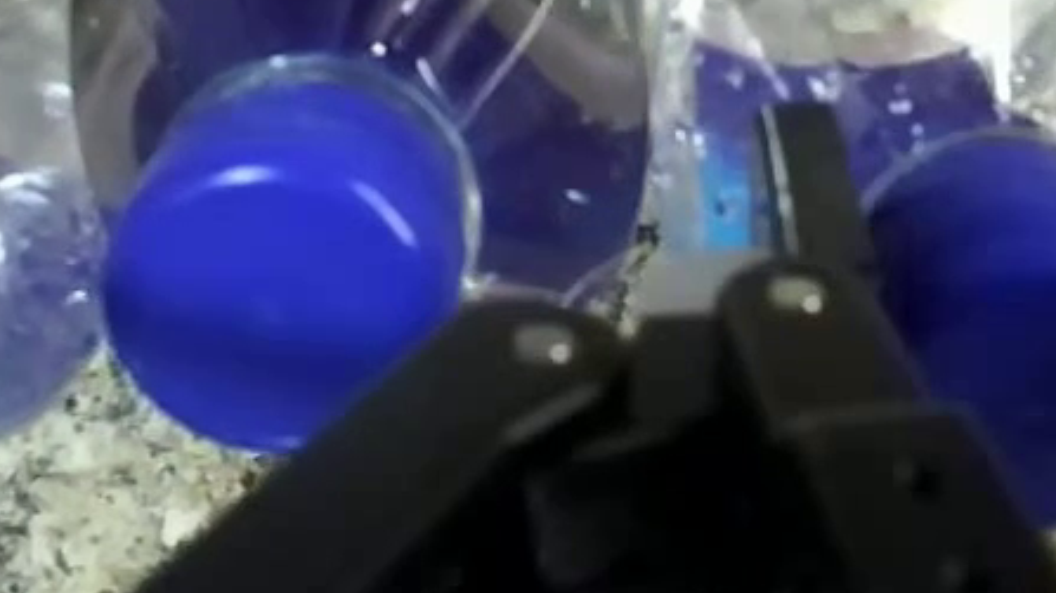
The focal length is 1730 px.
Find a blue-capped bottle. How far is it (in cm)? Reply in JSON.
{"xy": [364, 76], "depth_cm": 16.1}
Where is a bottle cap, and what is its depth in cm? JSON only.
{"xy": [1026, 308], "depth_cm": 14.6}
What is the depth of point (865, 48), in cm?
18.5
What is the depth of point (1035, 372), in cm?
14.8
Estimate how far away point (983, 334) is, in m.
0.147
